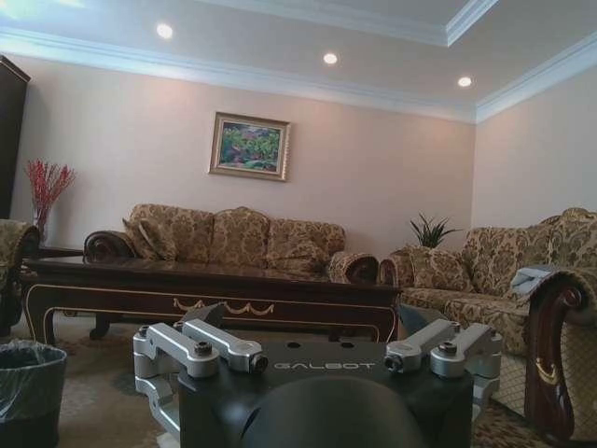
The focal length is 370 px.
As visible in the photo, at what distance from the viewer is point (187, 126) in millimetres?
3785

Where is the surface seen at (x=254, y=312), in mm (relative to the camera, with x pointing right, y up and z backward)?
(-184, -399, -1709)

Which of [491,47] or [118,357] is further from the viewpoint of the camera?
[491,47]

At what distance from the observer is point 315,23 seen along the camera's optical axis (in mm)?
3045

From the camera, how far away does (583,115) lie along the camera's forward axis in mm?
2946

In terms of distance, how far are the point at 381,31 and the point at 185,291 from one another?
271.3 centimetres

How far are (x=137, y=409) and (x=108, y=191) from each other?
276.5 centimetres

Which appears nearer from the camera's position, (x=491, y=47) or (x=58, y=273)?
(x=58, y=273)

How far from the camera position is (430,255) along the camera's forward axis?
8.761 ft

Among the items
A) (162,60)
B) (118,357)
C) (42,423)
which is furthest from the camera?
(162,60)

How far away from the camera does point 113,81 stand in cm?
369.2

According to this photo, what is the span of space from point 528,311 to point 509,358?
227 mm

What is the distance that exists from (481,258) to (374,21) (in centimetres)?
212.5

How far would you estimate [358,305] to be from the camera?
1.789 m

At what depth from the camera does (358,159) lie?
4.054 m

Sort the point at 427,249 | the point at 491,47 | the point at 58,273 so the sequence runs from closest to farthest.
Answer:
1. the point at 58,273
2. the point at 427,249
3. the point at 491,47

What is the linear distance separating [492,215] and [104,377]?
12.436 feet

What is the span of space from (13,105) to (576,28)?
15.930ft

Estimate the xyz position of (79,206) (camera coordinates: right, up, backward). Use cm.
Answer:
(-209.9, 19.9, -356.1)

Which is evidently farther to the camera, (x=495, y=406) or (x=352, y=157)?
(x=352, y=157)

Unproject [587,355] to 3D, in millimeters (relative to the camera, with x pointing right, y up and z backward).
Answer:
(1083, -473, -1332)

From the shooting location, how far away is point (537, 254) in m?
2.251

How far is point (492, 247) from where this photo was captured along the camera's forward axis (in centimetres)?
263.3
